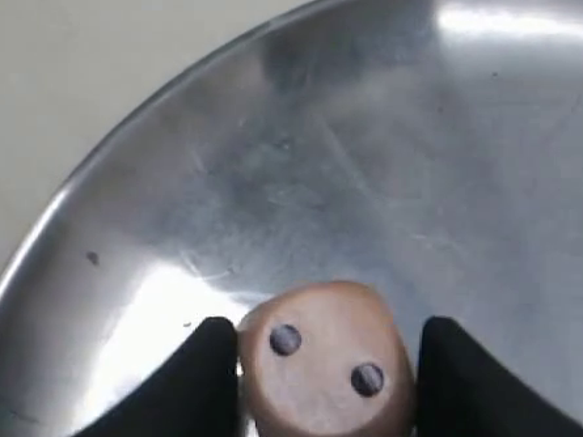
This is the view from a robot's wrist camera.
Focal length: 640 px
The camera sees the point at [80, 152] at a depth of 16 cm.
The direct distance between the point at [342, 245] and the point at [80, 152] works out to 7 cm.
Between the point at [456, 377] and the point at [421, 45], the distance is 10 cm.
The distance between the camera and the point at [153, 251] comes out to 14 cm.
